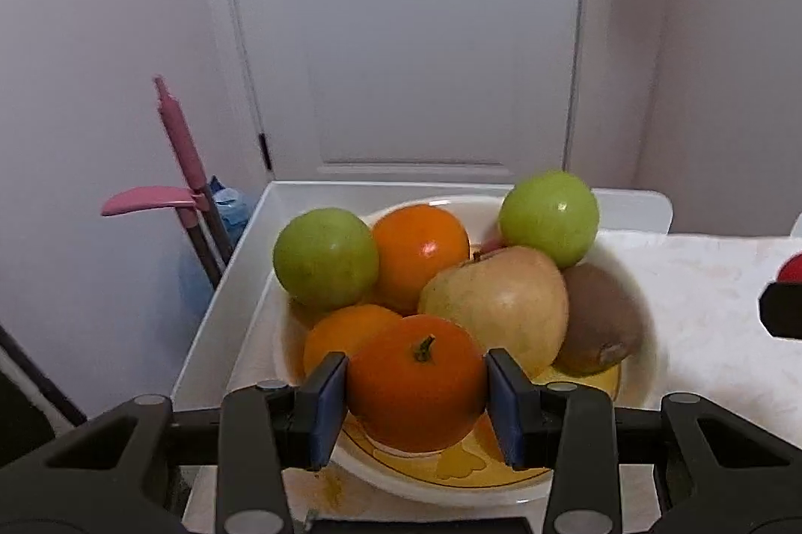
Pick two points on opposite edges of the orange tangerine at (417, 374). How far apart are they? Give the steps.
Real size ≈ 3.6 cm
Edge pixels: (417, 315), (417, 453)
Size in pixels = 453 − 315 = 138 px
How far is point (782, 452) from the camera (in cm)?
7.1
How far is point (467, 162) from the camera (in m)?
1.383
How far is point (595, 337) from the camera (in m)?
0.261
